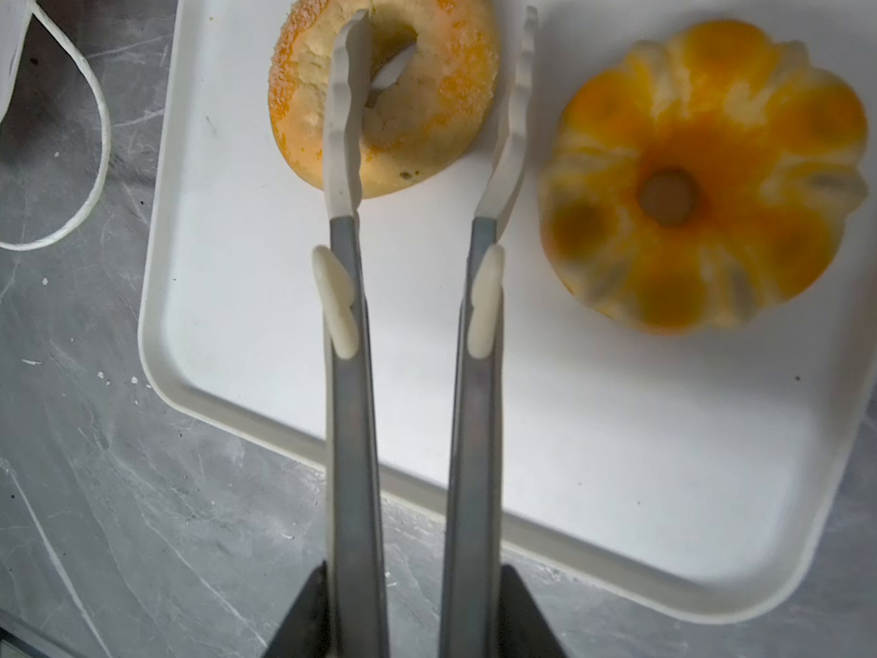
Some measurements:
(1) Which horizontal side of the robot's hand does the fluted round bun at [702, 174] occupy in the photo?
Solution: Right
(2) Is the white tray at [643, 463] down or up from the fluted round bun at [702, 174] as it appears in the image?
Solution: Down
(3) gripper too close to the white tray at [643, 463]. which way should it move sideways, left or right?
Solution: Left
